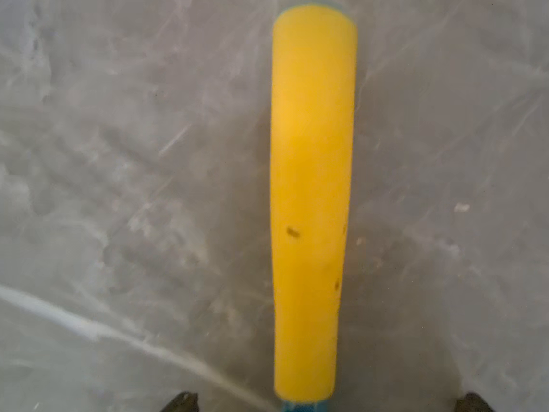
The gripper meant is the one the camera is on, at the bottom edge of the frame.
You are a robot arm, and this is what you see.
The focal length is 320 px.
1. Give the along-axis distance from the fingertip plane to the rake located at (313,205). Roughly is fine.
The rake located at (313,205): 2 centimetres.
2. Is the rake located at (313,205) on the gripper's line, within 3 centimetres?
Nope
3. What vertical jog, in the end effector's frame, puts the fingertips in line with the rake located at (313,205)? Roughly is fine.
It's 5 centimetres up.
